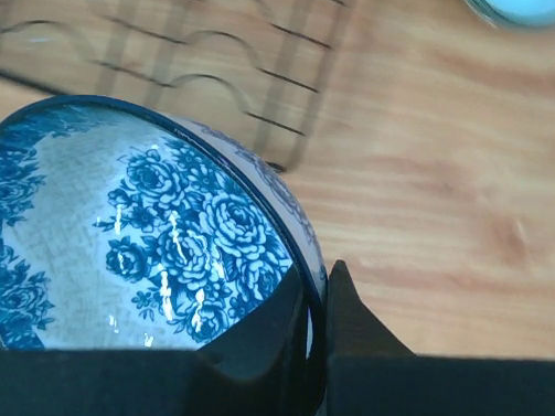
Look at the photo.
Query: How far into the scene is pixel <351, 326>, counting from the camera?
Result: Measured from the camera, pixel <351, 326> is 9.0 centimeters away.
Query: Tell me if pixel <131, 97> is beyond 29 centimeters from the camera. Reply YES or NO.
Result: YES
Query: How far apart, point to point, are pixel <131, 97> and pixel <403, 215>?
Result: As the crow flies, pixel <131, 97> to pixel <403, 215> is 24.8 centimeters.
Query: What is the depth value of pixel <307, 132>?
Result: The depth of pixel <307, 132> is 40.2 centimeters.
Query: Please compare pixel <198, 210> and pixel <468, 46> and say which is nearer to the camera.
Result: When pixel <198, 210> and pixel <468, 46> are compared by distance to the camera, the closer is pixel <198, 210>.
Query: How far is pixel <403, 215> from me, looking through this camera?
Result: Judging by eye, pixel <403, 215> is 40.2 centimeters from the camera.
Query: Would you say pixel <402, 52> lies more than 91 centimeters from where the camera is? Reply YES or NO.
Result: NO
